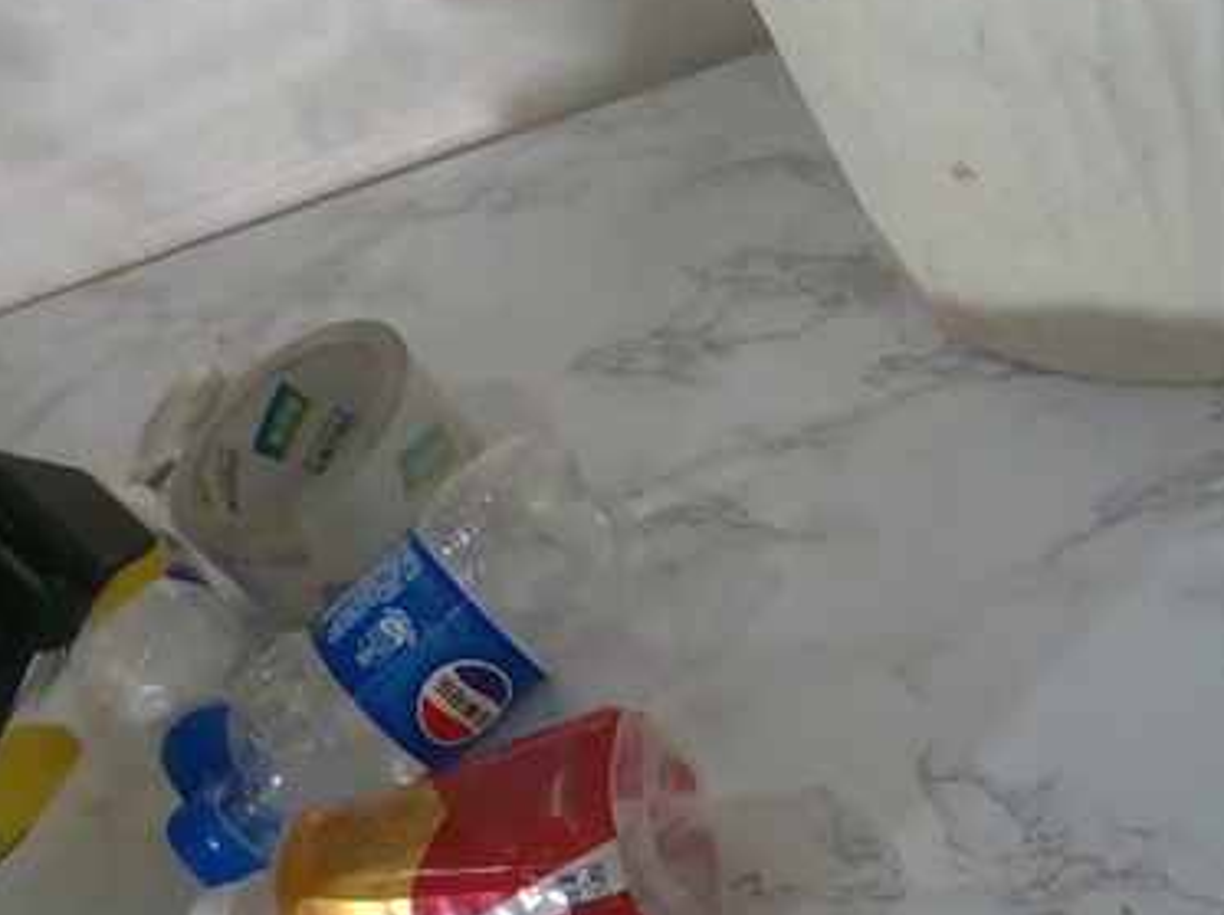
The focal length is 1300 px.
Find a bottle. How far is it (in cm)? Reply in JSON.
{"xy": [536, 877], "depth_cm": 26.4}
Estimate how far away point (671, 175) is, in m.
0.503
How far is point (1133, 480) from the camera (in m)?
0.313
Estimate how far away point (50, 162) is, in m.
0.708
